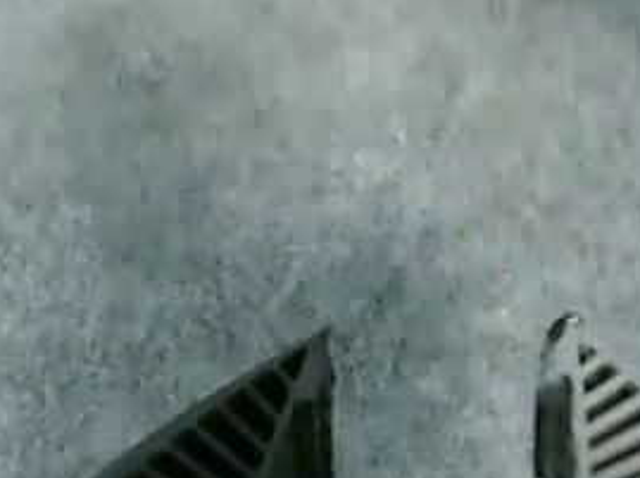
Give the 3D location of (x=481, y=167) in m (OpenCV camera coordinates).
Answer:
(0.030, -0.013, 0.199)

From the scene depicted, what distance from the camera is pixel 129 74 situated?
0.240 m

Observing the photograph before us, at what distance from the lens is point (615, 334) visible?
0.589ft

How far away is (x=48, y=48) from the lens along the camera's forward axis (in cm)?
25.2

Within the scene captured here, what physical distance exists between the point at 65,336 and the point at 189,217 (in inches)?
1.37

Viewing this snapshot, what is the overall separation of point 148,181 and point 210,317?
35 mm

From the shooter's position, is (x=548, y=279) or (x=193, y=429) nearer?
(x=193, y=429)

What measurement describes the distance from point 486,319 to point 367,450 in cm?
3.1

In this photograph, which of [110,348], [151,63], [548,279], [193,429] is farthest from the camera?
[151,63]

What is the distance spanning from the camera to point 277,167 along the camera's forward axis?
0.217 metres

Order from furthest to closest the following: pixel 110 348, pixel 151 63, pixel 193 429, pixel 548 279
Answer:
pixel 151 63 → pixel 110 348 → pixel 548 279 → pixel 193 429

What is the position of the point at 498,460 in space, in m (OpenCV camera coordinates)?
(0.030, 0.037, 0.180)

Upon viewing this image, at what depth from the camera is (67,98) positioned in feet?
0.802

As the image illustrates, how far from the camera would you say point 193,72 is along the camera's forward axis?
0.233 metres

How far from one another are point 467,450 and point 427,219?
0.143 feet

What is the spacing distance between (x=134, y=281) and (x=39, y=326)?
0.075 ft

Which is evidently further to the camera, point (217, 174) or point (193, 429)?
point (217, 174)

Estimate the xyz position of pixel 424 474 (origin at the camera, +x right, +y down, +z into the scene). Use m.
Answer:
(0.018, 0.040, 0.184)

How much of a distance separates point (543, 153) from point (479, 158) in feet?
0.040

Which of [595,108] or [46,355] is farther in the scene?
[46,355]

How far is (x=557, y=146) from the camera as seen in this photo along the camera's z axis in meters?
0.195

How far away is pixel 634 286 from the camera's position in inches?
7.13

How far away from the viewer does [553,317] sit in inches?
7.26
